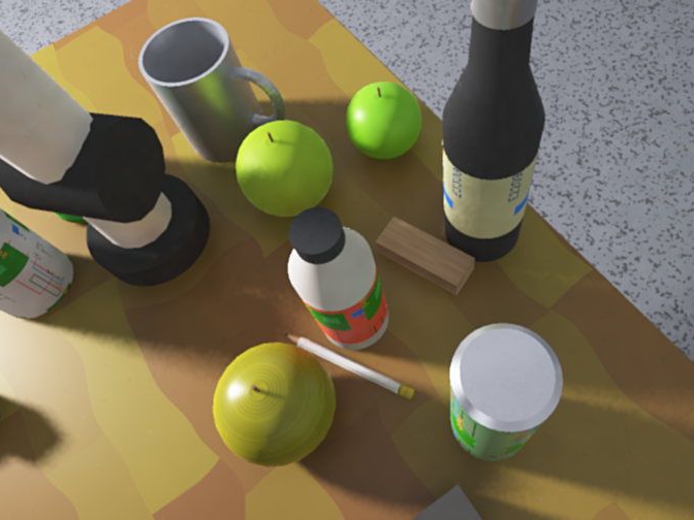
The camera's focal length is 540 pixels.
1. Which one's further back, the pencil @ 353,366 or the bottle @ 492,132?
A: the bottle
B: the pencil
B
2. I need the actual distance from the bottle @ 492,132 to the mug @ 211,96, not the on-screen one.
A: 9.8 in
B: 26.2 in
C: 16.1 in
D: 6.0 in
A
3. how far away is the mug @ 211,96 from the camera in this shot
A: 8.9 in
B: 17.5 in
B
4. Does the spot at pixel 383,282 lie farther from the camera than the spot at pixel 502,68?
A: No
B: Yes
B
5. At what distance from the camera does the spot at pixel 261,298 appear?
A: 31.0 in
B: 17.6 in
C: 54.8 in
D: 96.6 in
B
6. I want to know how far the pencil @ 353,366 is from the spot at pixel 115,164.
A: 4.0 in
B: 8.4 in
B
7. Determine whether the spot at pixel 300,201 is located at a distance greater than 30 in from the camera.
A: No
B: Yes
A
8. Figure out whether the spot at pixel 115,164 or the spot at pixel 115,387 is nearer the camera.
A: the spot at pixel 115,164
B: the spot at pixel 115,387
A
